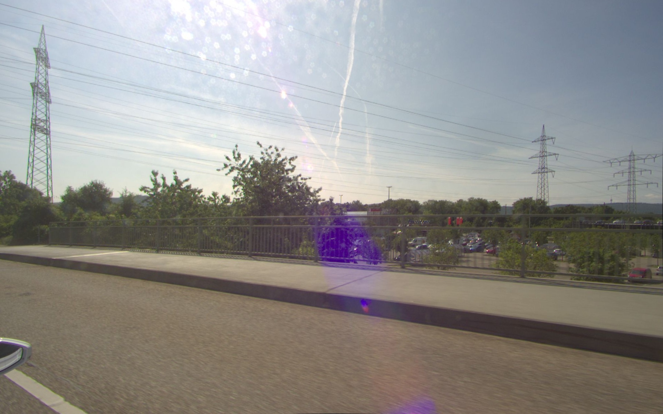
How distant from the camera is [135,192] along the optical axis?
23.3m

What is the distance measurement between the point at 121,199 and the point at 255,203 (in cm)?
1144

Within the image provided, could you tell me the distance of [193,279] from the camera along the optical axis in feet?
24.1

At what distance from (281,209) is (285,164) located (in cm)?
475

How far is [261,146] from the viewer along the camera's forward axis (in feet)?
71.1

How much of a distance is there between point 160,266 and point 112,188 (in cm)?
1832

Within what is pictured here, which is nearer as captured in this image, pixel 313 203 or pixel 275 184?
pixel 275 184

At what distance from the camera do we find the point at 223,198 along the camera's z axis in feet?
100

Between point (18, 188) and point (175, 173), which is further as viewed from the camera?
point (18, 188)

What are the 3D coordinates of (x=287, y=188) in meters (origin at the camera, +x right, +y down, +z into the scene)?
(-2.88, -1.59, 22.19)

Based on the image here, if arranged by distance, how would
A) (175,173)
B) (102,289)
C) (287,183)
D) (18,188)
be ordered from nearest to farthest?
(102,289) → (175,173) → (287,183) → (18,188)

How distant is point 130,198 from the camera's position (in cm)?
2296

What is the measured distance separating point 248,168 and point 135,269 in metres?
14.2

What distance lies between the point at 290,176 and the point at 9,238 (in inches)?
721

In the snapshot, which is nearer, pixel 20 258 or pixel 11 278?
pixel 11 278

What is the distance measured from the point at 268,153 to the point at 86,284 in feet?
49.0

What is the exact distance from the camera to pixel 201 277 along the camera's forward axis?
23.8 ft

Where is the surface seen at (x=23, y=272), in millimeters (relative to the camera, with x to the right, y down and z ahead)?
(-8889, 1647, 9774)

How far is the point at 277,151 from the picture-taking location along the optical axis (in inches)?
877

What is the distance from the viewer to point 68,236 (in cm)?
1755

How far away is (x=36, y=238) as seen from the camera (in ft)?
64.9

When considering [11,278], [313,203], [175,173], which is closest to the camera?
[11,278]

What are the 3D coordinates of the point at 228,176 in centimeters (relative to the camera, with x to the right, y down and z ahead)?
(-698, -242, 2286)
